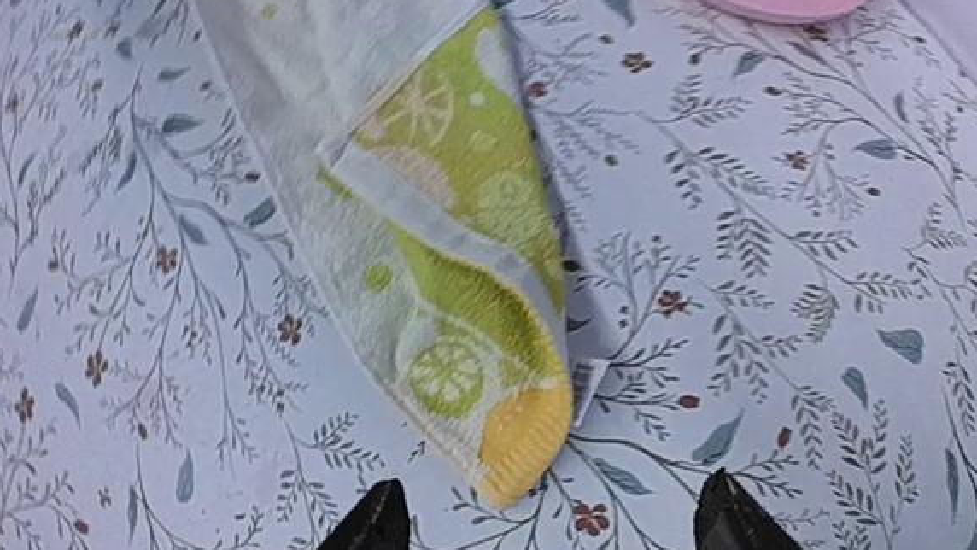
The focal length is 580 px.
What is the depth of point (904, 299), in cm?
27.2
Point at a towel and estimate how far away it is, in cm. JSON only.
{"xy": [366, 67], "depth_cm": 32.0}
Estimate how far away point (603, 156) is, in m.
0.301
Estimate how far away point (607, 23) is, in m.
0.341
